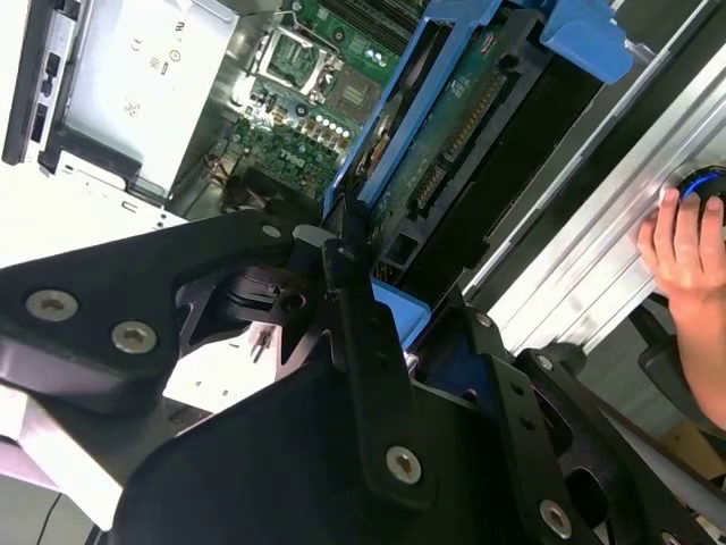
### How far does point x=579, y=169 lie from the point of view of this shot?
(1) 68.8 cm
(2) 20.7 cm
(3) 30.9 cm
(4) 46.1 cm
3

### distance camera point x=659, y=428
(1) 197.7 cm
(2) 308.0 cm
1

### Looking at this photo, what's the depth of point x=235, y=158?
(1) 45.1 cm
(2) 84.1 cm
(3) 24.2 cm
1

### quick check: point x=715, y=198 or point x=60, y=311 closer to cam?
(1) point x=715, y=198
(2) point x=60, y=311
2

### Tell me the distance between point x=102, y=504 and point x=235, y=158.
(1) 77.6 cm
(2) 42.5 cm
2

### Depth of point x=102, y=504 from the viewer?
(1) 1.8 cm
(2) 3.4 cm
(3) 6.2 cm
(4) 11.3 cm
3

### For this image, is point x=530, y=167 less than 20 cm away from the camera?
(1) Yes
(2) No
1

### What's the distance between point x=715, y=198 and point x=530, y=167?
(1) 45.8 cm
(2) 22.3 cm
1

